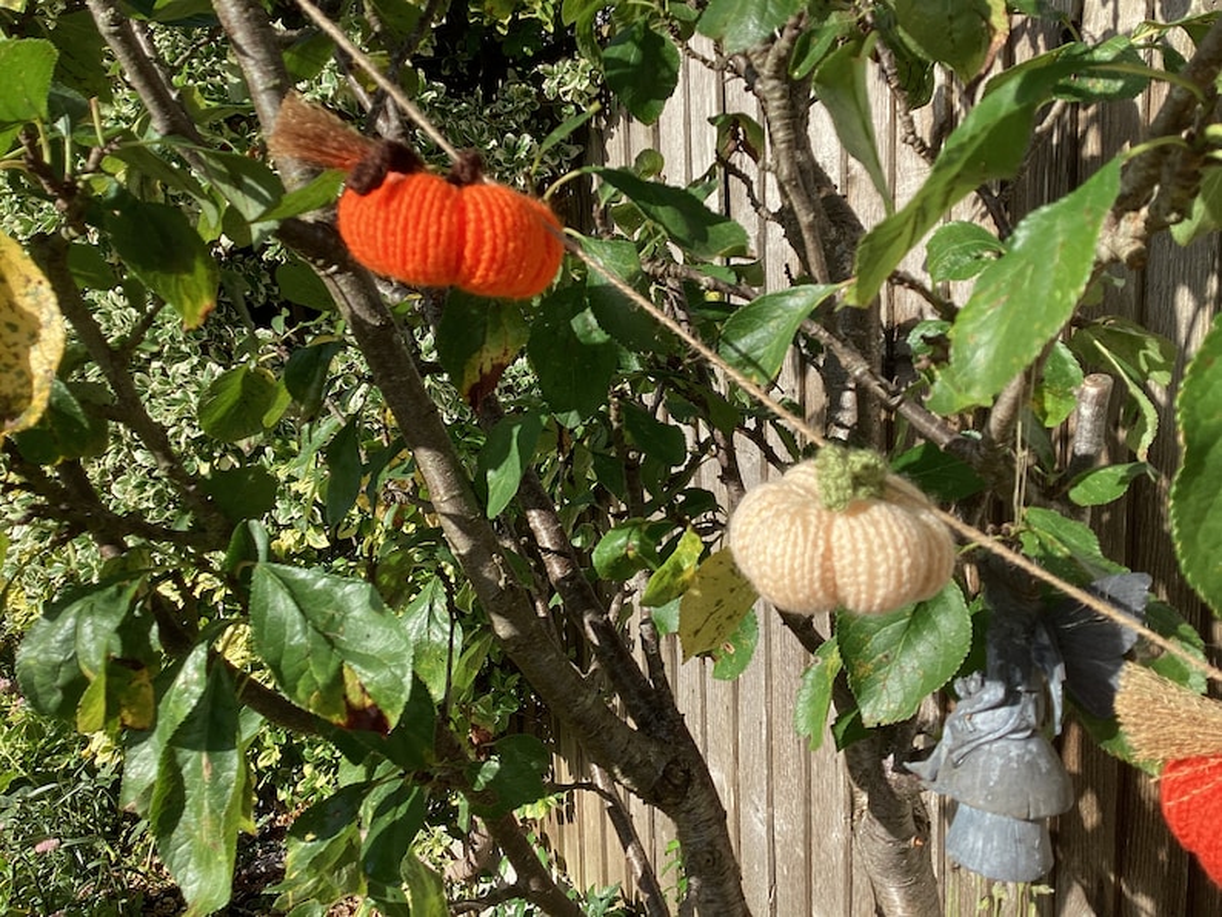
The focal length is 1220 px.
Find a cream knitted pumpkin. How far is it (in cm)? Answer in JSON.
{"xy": [841, 539], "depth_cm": 32.2}
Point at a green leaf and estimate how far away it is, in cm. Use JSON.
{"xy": [202, 793], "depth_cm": 41.2}
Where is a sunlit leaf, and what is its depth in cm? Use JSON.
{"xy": [1025, 296], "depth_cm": 27.4}
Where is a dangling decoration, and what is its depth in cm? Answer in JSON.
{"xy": [1022, 720], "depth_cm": 39.6}
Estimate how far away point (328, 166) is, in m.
0.385
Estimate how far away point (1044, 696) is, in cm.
39.6
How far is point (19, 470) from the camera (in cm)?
45.1
